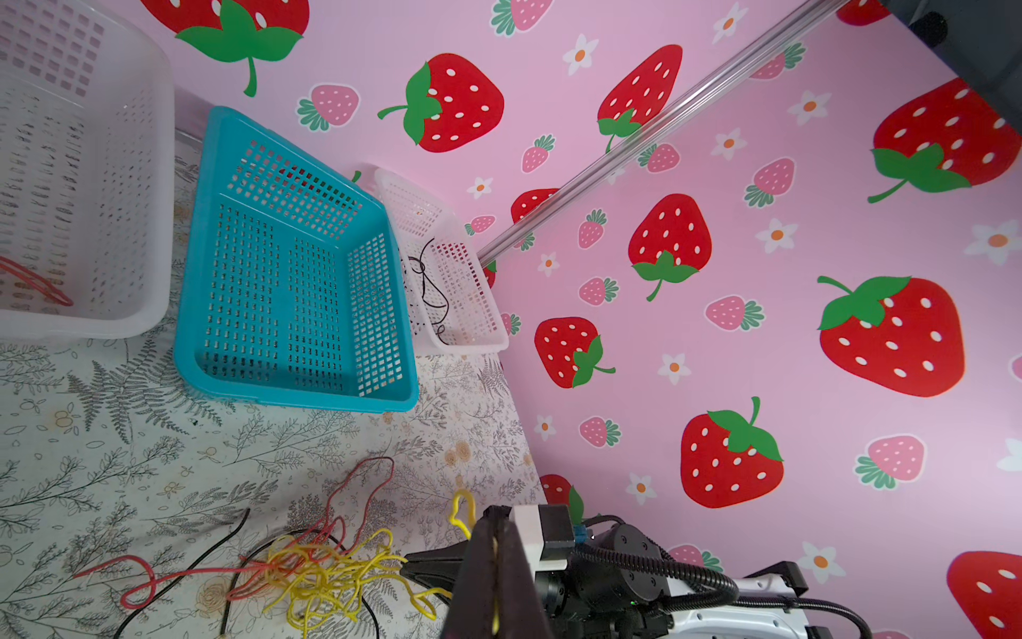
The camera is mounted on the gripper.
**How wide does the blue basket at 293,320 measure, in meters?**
It's about 0.265 m across.

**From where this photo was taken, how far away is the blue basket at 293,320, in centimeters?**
50.1 cm from the camera.

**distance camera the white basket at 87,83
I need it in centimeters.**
The white basket at 87,83 sits about 38.7 cm away.

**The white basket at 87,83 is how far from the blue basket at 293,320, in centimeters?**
It's about 30.7 cm.

